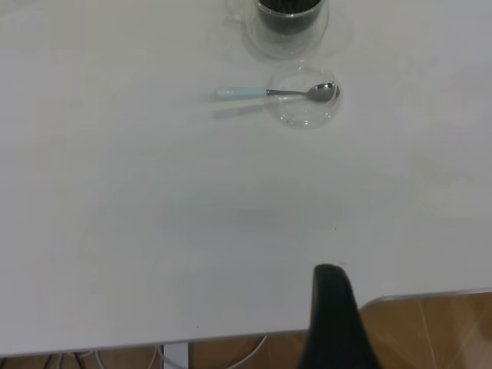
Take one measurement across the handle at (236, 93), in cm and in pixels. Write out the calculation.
Physical size ≈ 6.2 cm
Edge pixels: (214, 93), (266, 93)
Size in pixels = 266 - 214 = 52 px
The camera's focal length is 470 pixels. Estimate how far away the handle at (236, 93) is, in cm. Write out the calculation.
Depth = focal length · physical size / size in pixels = 470 · 6.2 / 52 = 56.0 cm
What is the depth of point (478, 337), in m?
1.18
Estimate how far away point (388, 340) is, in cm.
117.7
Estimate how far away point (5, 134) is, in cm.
54.5
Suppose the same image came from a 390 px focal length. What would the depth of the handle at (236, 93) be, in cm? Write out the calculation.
Depth = focal length · physical size / size in pixels = 390 · 6.2 / 52 = 46.5 cm
